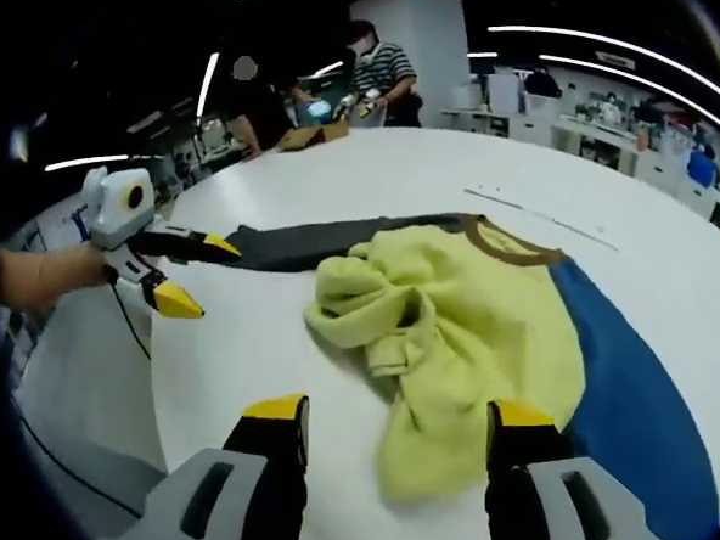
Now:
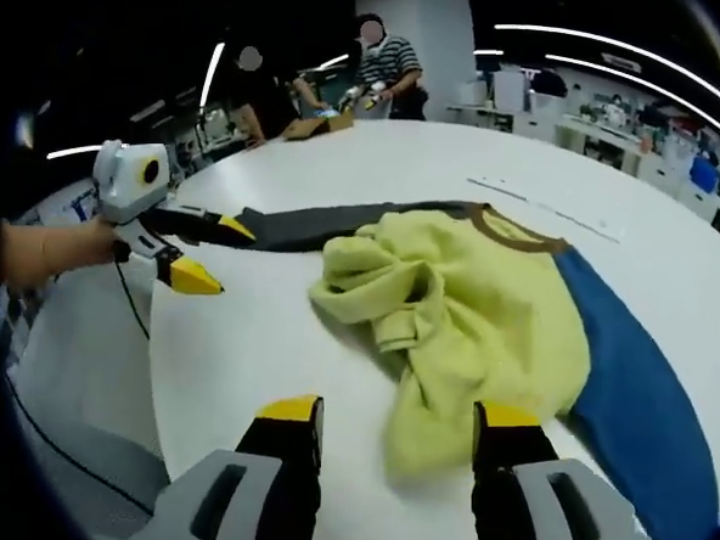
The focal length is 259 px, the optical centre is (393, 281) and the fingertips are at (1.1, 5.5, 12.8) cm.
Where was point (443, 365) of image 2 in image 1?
[434, 390]
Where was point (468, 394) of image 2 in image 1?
[459, 418]
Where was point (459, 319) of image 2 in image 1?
[451, 339]
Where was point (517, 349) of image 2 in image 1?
[510, 369]
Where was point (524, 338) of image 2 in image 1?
[518, 358]
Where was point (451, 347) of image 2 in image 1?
[443, 371]
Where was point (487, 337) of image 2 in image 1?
[479, 358]
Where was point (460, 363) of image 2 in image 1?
[452, 386]
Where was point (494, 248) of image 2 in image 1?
[488, 263]
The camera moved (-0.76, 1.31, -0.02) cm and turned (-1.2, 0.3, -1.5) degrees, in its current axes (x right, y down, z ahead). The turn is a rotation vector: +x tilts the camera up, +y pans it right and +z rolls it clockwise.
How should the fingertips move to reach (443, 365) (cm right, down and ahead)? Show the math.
Match in image 1: (434, 390)
Lens distortion: too large to triangulate
Depth by eye ~ 14.4 cm
Right of the camera ~ 3.0 cm
Down from the camera ~ 4.9 cm
Offset = (right, down, depth) - fingertips = (3.0, 4.9, 14.4) - (1.1, 5.5, 12.8) = (1.9, -0.6, 1.6) cm
Would the fingertips close on that exact spot? no
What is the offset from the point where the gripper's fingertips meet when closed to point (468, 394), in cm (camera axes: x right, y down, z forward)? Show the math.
Match in image 1: (459, 418)
Lens distortion: too large to triangulate
Depth by eye ~ 13.5 cm
Right of the camera ~ 4.4 cm
Down from the camera ~ 6.5 cm
Offset = (right, down, depth) - fingertips = (4.4, 6.5, 13.5) - (1.1, 5.5, 12.8) = (3.3, 1.0, 0.7) cm
Would the fingertips close on that exact spot? maybe
